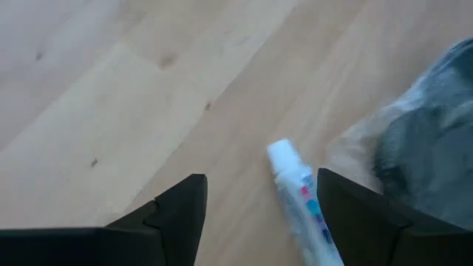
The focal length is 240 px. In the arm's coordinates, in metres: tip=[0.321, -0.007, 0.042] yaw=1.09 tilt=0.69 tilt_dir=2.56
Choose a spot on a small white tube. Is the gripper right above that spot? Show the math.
Small white tube: pixel (296, 187)
Where the gripper would land: (247, 190)
Offset right in the image: about 0.026 m
Offset up in the image: about -0.001 m
Image right, in the arm's axes = (cos(yaw), sin(yaw)) = (cos(1.09), sin(1.09)) = (0.462, 0.887)
Image up, in the arm's axes = (-sin(yaw), cos(yaw)) = (-0.887, 0.462)
Move = offset right * image right + offset up * image up = 0.026 * (0.462, 0.887) + (-0.001) * (-0.887, 0.462) = (0.013, 0.023) m
Goal = tip + move = (0.321, -0.007) + (0.013, 0.023) = (0.334, 0.016) m
Length of the move = sqrt(0.013^2 + 0.023^2) = 0.026 m
Lined up (within 0.02 m)? 0.026 >= 0.02, so no
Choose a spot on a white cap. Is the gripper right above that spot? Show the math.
White cap: pixel (284, 158)
Where the gripper would land: (247, 190)
Offset right in the image: about 0.021 m
Offset up in the image: about 0.018 m
Image right, in the arm's axes = (cos(yaw), sin(yaw)) = (cos(1.09), sin(1.09)) = (0.462, 0.887)
Image up, in the arm's axes = (-sin(yaw), cos(yaw)) = (-0.887, 0.462)
Move = offset right * image right + offset up * image up = 0.021 * (0.462, 0.887) + 0.018 * (-0.887, 0.462) = (-0.006, 0.027) m
Goal = tip + move = (0.321, -0.007) + (-0.006, 0.027) = (0.315, 0.020) m
Length of the move = sqrt((-0.006)^2 + 0.027^2) = 0.028 m
Lined up (within 0.02 m)? 0.028 >= 0.02, so no
